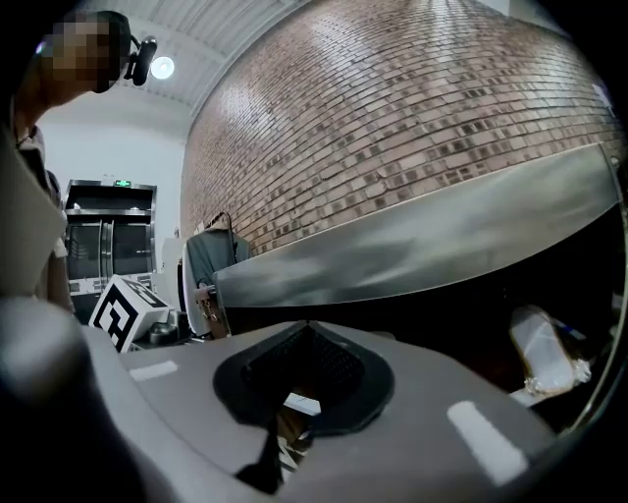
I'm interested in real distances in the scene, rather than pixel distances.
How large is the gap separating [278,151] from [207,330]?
3.664 ft

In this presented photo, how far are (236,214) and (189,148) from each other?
9.714 ft

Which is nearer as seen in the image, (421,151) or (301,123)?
(421,151)

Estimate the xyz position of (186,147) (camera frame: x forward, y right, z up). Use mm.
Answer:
(2517, -2994, 2402)

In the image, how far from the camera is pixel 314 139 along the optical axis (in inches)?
29.17

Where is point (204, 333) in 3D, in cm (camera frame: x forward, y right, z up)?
(55.1, -50.3, -40.1)

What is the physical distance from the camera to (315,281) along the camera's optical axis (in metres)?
0.165

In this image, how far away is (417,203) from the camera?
4.33 inches

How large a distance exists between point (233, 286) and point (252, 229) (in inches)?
33.88

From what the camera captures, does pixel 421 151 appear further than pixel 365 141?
No

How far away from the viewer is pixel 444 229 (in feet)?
0.328

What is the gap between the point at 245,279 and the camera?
0.234 meters

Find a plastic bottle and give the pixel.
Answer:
(545,359)

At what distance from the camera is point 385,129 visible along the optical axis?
54.4cm

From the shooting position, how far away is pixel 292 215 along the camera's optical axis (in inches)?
32.97

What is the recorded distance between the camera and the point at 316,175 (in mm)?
746

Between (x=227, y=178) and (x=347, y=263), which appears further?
(x=227, y=178)

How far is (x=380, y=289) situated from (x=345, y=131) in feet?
2.723
